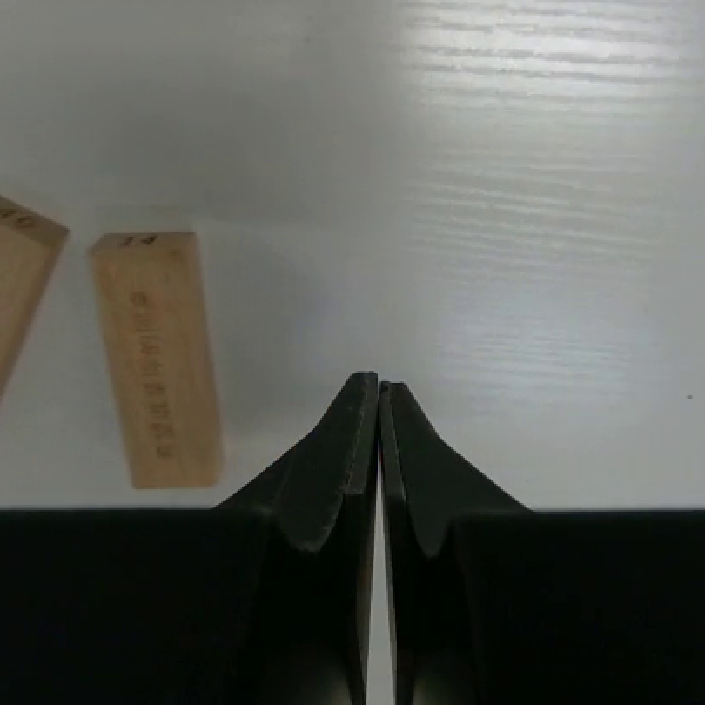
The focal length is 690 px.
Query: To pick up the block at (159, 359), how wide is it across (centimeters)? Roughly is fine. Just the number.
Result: 3
